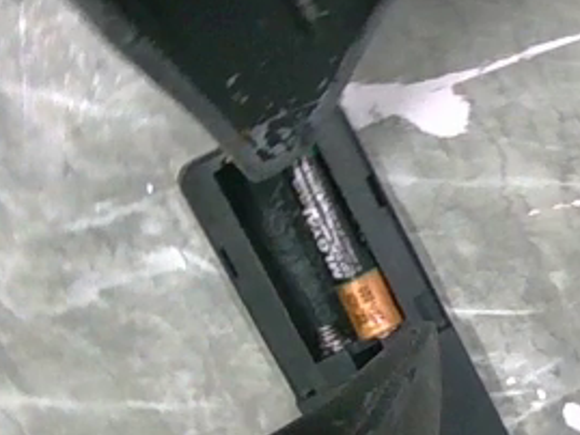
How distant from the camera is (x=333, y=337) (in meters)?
0.208

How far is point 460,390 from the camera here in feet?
0.699

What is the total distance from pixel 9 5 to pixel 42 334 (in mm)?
71

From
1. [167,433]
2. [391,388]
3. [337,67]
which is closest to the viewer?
[391,388]

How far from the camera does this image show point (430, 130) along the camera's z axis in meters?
0.208

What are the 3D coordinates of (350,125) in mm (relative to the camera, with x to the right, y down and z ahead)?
(14, -20, 206)

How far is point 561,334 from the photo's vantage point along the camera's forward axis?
211 mm

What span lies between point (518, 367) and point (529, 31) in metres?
0.077

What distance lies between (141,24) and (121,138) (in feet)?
0.276

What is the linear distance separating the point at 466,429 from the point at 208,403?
0.194ft

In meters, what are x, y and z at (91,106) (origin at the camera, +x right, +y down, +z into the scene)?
(-0.040, -0.024, 0.217)

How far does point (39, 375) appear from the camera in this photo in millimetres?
228

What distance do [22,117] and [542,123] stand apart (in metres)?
0.111

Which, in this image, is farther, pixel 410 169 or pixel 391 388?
pixel 410 169

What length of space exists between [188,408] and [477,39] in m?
0.106

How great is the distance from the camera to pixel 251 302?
211mm

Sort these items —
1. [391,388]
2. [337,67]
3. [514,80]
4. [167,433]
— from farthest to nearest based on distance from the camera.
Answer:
1. [167,433]
2. [514,80]
3. [337,67]
4. [391,388]

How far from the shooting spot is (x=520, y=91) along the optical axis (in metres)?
0.204

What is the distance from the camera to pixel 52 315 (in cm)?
22.5

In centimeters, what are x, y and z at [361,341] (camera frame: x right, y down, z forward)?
(1.6, 2.7, 20.6)

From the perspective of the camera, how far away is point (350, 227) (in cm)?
20.4

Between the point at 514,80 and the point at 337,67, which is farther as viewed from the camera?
the point at 514,80

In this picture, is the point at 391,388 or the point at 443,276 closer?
the point at 391,388
